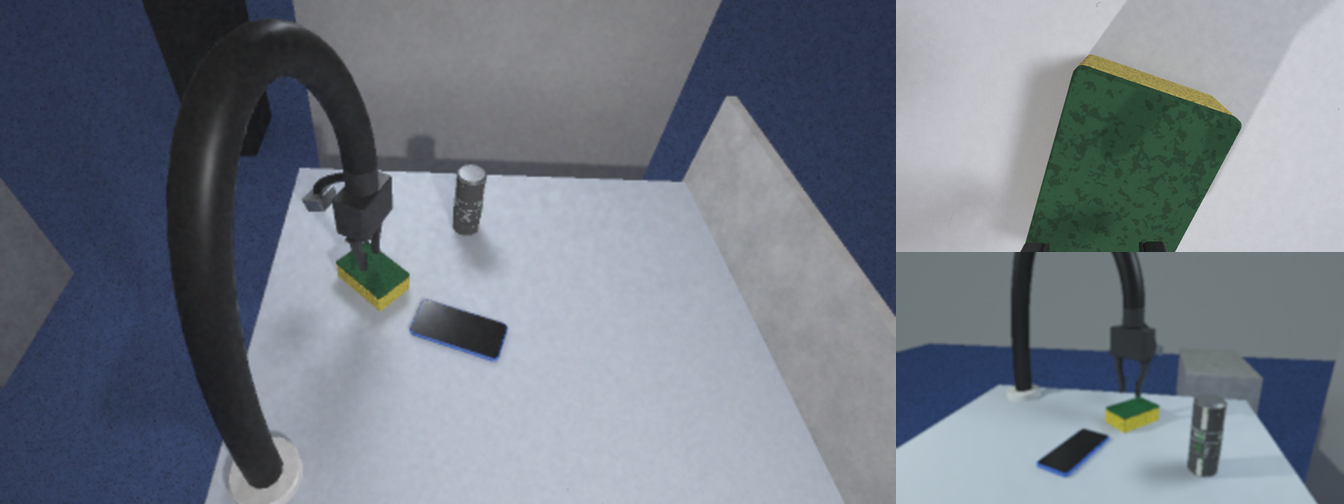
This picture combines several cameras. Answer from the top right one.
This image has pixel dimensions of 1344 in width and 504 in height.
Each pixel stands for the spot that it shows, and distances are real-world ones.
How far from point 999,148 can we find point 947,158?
0.032 m

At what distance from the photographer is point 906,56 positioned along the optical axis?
0.144 meters

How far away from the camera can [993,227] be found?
18.3cm

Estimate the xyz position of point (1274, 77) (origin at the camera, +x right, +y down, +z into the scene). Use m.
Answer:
(0.080, -0.025, 0.146)

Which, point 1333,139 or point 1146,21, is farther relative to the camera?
point 1333,139

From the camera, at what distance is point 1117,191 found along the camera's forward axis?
0.125 metres

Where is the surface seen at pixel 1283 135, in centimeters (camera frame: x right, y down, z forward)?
(9.1, 0.5, 15.7)

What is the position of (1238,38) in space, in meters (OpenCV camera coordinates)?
(0.058, -0.043, 0.139)

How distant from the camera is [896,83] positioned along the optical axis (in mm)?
149

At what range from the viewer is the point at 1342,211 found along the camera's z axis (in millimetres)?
175

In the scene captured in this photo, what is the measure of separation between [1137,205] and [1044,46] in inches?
3.55

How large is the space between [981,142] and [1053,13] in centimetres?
8.3

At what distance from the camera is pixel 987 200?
0.176 m

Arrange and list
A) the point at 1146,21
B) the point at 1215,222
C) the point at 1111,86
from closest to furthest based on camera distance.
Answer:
1. the point at 1111,86
2. the point at 1146,21
3. the point at 1215,222

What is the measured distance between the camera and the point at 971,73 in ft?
0.481

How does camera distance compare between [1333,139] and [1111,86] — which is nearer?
[1111,86]

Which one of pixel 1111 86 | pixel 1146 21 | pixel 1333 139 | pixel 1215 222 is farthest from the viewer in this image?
pixel 1215 222

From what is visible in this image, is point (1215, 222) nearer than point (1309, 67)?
No

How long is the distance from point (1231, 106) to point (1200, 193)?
5.4 cm

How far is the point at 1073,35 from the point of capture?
0.139 m

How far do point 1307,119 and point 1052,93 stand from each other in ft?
0.457

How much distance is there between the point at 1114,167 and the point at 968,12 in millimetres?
102

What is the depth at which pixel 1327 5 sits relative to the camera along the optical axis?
5.24 inches
